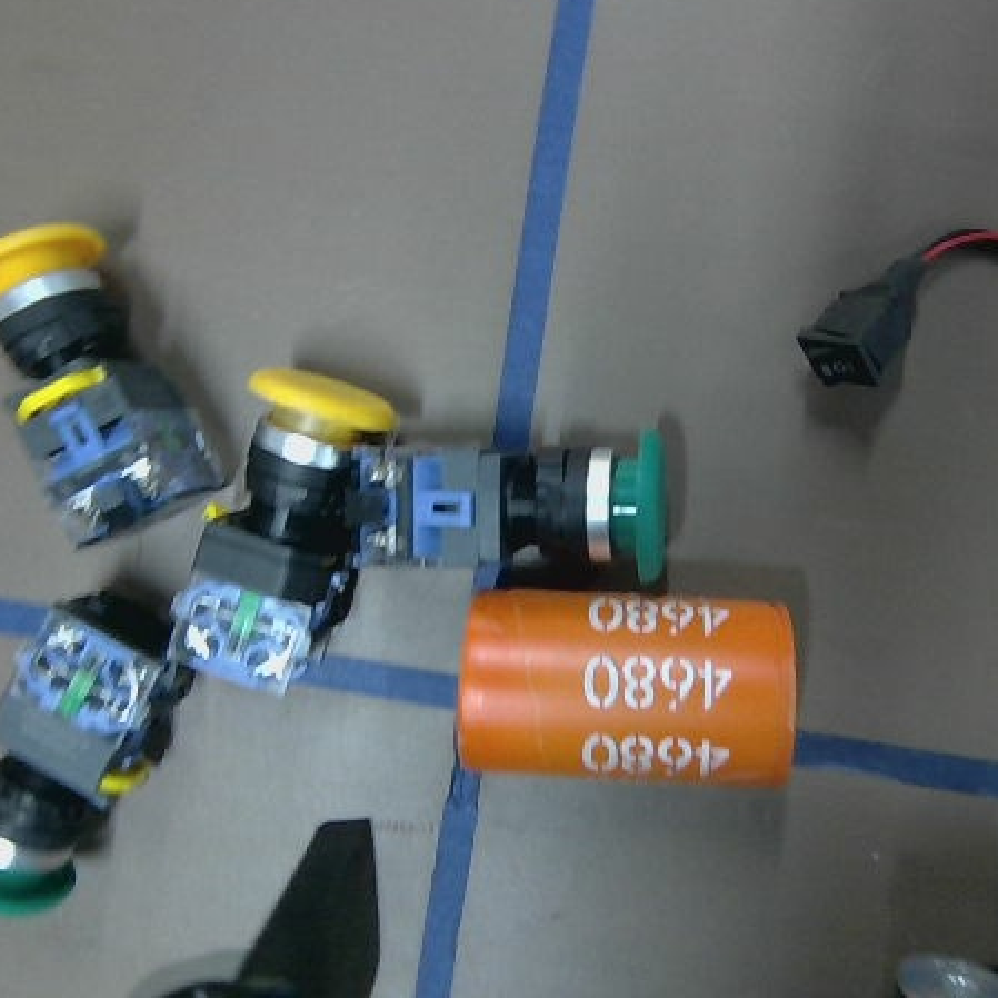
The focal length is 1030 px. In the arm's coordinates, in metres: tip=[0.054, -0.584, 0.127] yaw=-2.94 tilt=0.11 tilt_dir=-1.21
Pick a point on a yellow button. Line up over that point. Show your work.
Yellow button: pixel (25, 254)
Going straight down, the gripper lands at: (664, 708)
Error right in the image ≈ -0.157 m
Error up in the image ≈ 0.115 m
Image right, in the arm's axes = (cos(yaw), sin(yaw)) = (cos(-2.94), sin(-2.94)) = (-0.980, -0.200)
Image up, in the arm's axes = (-sin(yaw), cos(yaw)) = (0.200, -0.980)
Move = error right * image right + error up * image up = -0.157 * (-0.980, -0.200) + 0.115 * (0.200, -0.980) = (0.177, -0.081) m
New position = tip + move = (0.054, -0.584) + (0.177, -0.081) = (0.231, -0.665) m
Distance to move = sqrt(0.177^2 + (-0.081)^2) = 0.195 m
Lined up before the move (within 0.02 m)? 0.195 >= 0.02, so no
